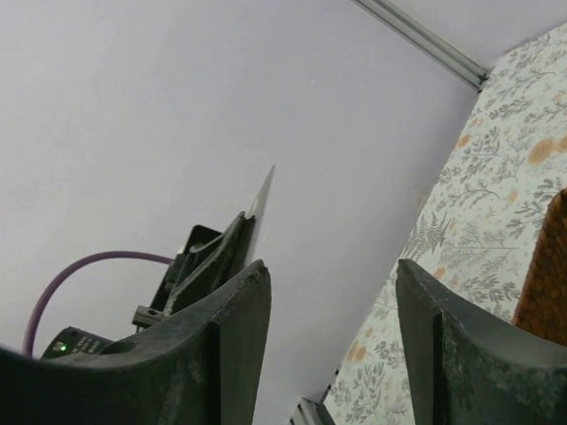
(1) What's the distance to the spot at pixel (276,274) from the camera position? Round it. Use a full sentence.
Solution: The z-distance from the camera to the spot at pixel (276,274) is 31 inches.
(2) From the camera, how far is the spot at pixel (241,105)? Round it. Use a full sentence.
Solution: In camera coordinates, the spot at pixel (241,105) has a depth of 31 inches.
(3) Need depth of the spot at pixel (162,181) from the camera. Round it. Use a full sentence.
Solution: In camera coordinates, the spot at pixel (162,181) has a depth of 30 inches.
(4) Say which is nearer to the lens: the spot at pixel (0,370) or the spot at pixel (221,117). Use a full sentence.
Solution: Checking the spot at pixel (0,370) against the spot at pixel (221,117), the one with less depth is the spot at pixel (0,370).
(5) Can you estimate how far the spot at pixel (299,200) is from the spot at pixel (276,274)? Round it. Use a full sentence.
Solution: The estimated distance from the spot at pixel (299,200) to the spot at pixel (276,274) is 6 inches.
